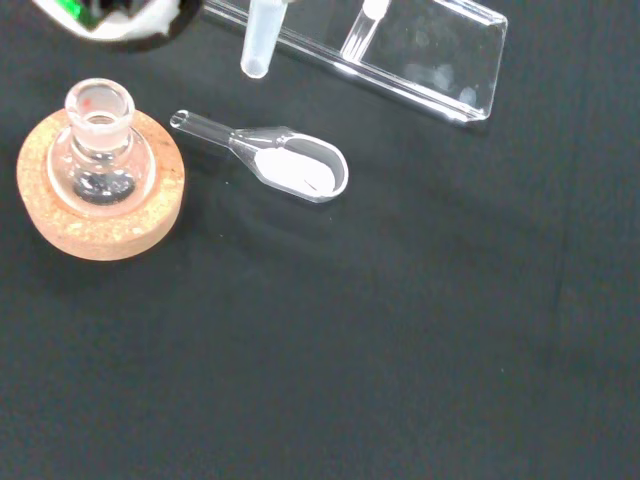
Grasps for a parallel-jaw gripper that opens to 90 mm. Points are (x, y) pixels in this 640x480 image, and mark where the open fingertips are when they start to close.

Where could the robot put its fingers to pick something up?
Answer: [[221, 185], [237, 110]]

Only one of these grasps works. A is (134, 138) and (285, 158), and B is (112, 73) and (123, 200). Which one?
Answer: B

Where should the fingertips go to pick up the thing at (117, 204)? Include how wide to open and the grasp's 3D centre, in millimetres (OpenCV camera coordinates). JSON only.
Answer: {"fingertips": [[13, 128], [184, 144]], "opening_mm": 73, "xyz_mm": [-101, -48, 282]}

